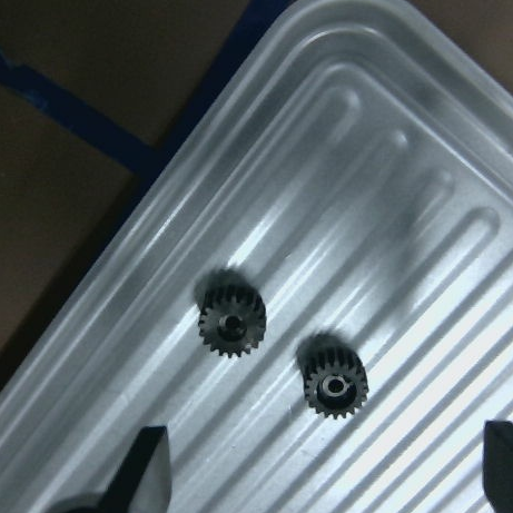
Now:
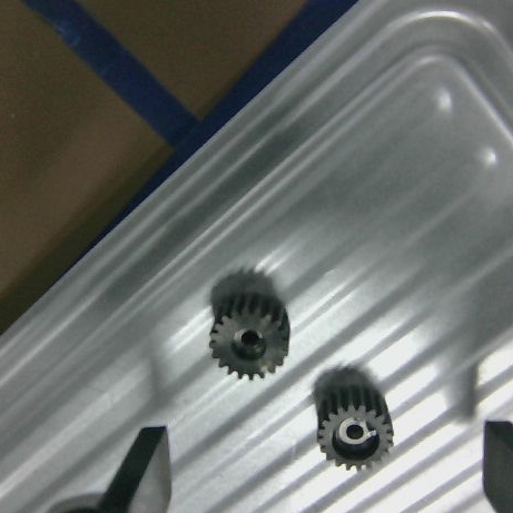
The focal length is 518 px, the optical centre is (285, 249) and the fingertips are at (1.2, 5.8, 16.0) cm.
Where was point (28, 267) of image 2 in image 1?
[38, 298]
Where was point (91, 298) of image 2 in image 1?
[95, 315]
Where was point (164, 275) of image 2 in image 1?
[152, 284]
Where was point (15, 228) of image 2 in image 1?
[21, 268]
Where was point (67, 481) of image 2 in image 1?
[102, 476]
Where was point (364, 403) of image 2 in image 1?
[338, 359]
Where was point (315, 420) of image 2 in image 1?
[302, 382]
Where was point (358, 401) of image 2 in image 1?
[333, 359]
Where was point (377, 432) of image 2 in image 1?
[354, 382]
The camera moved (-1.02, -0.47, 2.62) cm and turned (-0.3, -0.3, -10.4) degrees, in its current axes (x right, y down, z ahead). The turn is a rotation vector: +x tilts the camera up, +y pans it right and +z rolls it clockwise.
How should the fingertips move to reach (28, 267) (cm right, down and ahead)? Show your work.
In image 1: (38, 298)
Lens distortion: small
Corrected for the turn = (38, 298) rotated by (0.3, 0.3, 10.4) degrees = (37, 250)
Disparity in y = 250 - 267 = -17 px
Pixels from centre = 250 - 249 = 1 px
Depth = (focal length * move down - pixels from centre * move ahead) / disparity = (518 * (-0.47) - 1 * 2.62) / (-17) = (-243.46 - 2.62) / (-17) = -246.08 / (-17) = 14.5 cm
Right of the camera = (x - centre x) * depth / focal length = (28 - 285) * 14.5 / 518 = -7.2 cm
Down from the camera = (y - centre y) * depth / focal length = (267 - 249) * 14.5 / 518 = 0.5 cm
Offset = (right, down, depth) - fingertips = (-7.2, 0.5, 14.5) - (1.2, 5.8, 16.0) = (-8.4, -5.3, -1.5) cm
Between the fingers? no
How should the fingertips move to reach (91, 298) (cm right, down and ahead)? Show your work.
In image 1: (95, 315)
Lens distortion: small
Corrected for the turn = (95, 315) rotated by (0.3, 0.3, 10.4) degrees = (90, 277)
Disparity in y = 277 - 298 = -21 px
Pixels from centre = 277 - 249 = 28 px
Depth = (focal length * move down - pixels from centre * move ahead) / disparity = (518 * (-0.47) - 28 * 2.62) / (-21) = (-243.46 - 73.36) / (-21) = -316.82 / (-21) = 15.1 cm
Right of the camera = (x - centre x) * depth / focal length = (91 - 285) * 15.1 / 518 = -5.7 cm
Down from the camera = (y - centre y) * depth / focal length = (298 - 249) * 15.1 / 518 = 1.4 cm
Offset = (right, down, depth) - fingertips = (-5.7, 1.4, 15.1) - (1.2, 5.8, 16.0) = (-6.9, -4.4, -0.9) cm
Between the fingers? no
